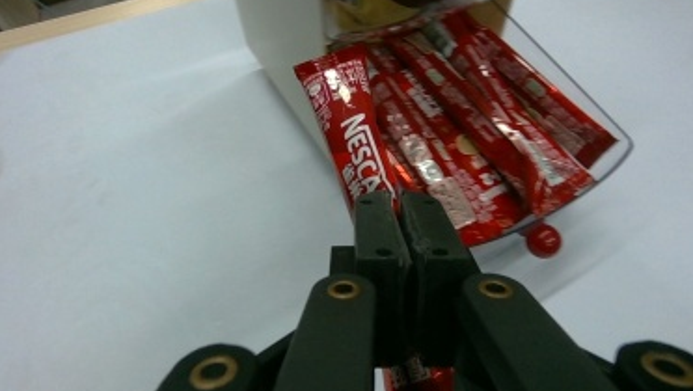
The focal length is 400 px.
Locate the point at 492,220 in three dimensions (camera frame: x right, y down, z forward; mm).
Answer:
(71, 12, 194)

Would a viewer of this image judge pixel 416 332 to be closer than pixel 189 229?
Yes

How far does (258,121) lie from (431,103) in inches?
5.56

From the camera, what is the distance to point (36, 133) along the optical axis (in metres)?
0.318

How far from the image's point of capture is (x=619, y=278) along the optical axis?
21.8 cm

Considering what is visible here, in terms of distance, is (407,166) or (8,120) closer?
(407,166)

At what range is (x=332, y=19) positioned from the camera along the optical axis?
18.8 cm

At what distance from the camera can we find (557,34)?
0.366 meters

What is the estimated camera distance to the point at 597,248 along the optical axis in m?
0.230

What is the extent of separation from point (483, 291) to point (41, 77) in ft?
1.419

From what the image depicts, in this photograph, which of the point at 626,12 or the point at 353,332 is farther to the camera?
the point at 626,12

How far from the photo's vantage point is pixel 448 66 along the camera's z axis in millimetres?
228

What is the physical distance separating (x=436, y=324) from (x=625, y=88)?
33.3cm

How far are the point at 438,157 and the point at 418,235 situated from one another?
12.2 cm

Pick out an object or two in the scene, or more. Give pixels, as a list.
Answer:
- tray (621, 144)

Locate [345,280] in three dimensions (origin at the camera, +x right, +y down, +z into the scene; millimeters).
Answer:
(0, 16, 74)

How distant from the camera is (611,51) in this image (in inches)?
13.63

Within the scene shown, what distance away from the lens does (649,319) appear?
20.4 cm
